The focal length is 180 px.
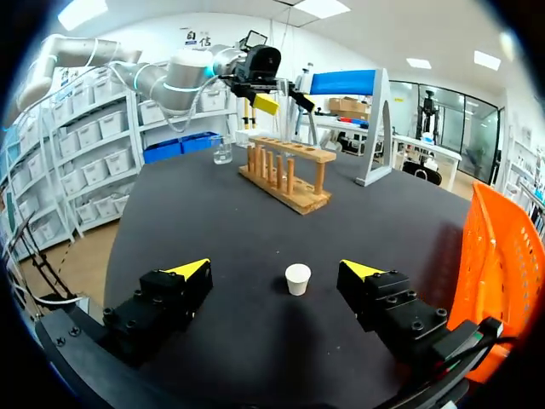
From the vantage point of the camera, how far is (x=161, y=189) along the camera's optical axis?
1.233ft

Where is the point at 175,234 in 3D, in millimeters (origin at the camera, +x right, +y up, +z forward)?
(-145, -51, 227)

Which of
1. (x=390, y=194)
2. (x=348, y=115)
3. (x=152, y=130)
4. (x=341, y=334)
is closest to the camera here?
(x=341, y=334)

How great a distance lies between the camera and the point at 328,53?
8.805ft

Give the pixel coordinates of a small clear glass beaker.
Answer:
[222,152]

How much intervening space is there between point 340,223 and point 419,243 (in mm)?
121

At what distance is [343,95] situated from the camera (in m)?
3.349

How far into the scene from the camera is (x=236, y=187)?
1.195ft

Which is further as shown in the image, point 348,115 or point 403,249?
point 348,115

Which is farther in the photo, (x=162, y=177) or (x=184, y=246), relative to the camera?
(x=162, y=177)

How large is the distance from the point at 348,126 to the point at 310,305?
215.0 cm

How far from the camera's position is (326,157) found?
0.815 ft

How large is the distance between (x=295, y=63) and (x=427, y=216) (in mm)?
3263

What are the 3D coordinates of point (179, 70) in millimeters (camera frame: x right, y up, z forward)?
(-219, 291, 283)

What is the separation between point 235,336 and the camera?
10.8 cm

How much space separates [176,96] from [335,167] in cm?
45.3

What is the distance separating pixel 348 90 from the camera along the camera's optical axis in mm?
354

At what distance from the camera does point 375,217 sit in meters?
0.244
